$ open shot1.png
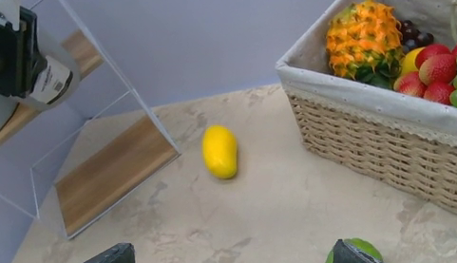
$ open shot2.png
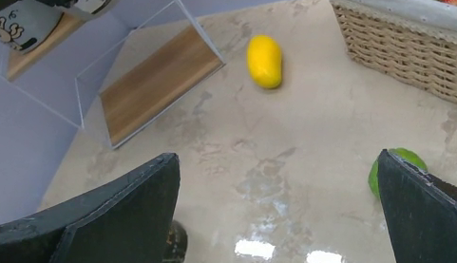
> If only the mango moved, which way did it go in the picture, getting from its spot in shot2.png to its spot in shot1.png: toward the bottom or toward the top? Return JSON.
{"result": "toward the bottom"}
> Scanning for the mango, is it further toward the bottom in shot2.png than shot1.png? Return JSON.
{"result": "no"}
